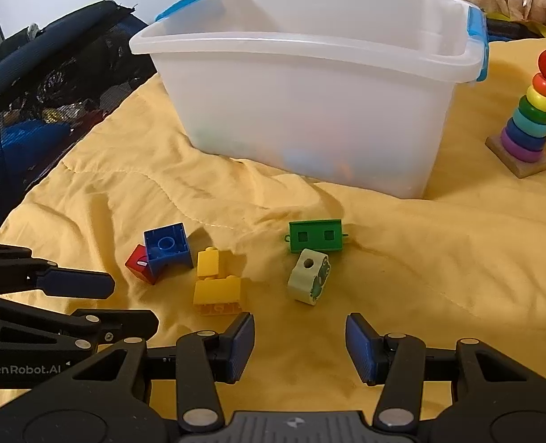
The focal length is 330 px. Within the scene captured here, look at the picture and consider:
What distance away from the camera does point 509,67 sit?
303 mm

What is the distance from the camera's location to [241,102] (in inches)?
9.67

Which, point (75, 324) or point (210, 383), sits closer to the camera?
point (210, 383)

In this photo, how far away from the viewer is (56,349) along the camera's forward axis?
0.099 metres

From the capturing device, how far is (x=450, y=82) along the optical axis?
15.5 centimetres

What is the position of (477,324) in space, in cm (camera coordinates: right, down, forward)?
(12.6, 6.3, 17.1)

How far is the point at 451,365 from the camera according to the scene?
78mm

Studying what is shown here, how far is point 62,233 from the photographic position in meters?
0.276

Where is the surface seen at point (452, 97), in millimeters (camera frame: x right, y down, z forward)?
(105, -76, 168)

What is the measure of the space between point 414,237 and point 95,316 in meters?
0.207

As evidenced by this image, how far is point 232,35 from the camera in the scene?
18.7cm

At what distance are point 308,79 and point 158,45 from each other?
0.118 metres

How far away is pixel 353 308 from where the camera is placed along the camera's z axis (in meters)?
0.196

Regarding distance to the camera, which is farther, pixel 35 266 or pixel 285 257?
pixel 285 257

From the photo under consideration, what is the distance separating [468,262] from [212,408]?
205 millimetres

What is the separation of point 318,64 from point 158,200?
0.594ft
